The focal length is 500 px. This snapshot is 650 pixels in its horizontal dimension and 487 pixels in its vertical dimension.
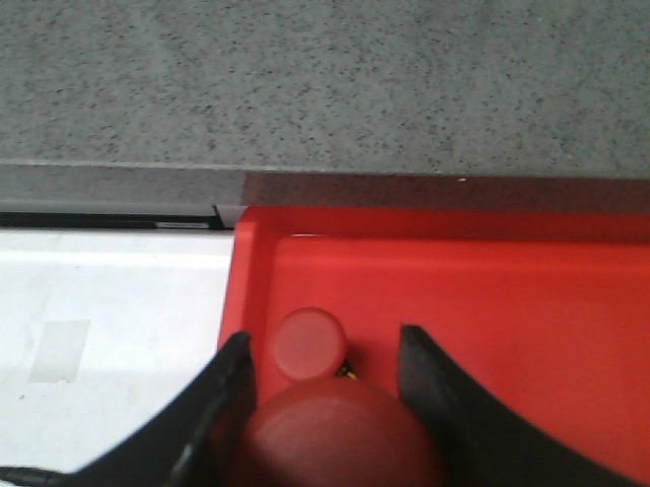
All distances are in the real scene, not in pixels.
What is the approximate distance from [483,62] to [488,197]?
0.285 ft

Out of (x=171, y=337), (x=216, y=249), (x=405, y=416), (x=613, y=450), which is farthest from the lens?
(x=216, y=249)

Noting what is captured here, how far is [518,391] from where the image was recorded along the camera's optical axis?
30.0 cm

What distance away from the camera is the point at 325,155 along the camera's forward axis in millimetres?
281

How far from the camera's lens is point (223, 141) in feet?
0.946

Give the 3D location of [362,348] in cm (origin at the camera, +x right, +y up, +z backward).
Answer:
(2.5, -7.3, -31.4)

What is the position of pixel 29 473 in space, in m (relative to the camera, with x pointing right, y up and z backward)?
(-0.164, -0.136, -0.283)

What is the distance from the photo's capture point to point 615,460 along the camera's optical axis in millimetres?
280

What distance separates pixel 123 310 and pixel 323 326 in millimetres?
165

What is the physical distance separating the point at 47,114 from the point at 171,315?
14.6 cm

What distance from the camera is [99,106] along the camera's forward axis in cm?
30.5

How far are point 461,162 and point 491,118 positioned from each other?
0.121 feet

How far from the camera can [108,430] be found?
0.297 meters

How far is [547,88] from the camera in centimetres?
29.9

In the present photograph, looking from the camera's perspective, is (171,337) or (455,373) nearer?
(455,373)

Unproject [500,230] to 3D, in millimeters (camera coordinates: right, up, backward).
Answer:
(120, 1, -337)

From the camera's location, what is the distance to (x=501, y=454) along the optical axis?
0.218ft

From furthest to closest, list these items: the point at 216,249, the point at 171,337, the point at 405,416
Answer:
the point at 216,249
the point at 171,337
the point at 405,416

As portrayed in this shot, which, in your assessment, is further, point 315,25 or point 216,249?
point 216,249

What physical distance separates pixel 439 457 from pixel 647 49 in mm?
332

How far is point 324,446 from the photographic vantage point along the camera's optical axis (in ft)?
0.263

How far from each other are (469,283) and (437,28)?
0.552 ft

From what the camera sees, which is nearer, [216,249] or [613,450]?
[613,450]
